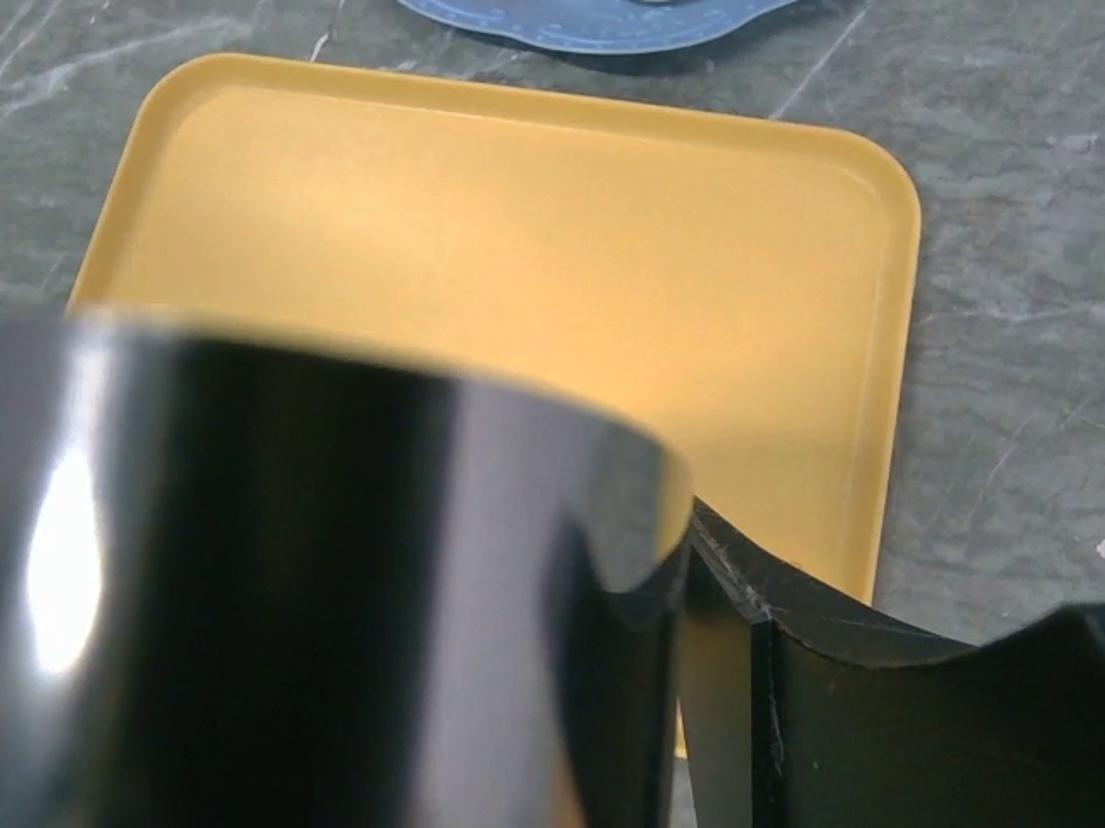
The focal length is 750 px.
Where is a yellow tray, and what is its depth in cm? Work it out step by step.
Pixel: (646, 257)
Opposite edges: (146, 102), (898, 382)
Size in pixels = sqrt((898 - 146)^2 + (382 - 102)^2) = 802 px
Actual size ≈ 32.0 cm
Distance from the camera = focal length * actual size / size in pixels = 750 * 32.0 / 802 = 29.9 cm
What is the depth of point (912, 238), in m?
0.263
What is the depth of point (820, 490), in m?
0.256
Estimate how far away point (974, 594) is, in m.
0.243
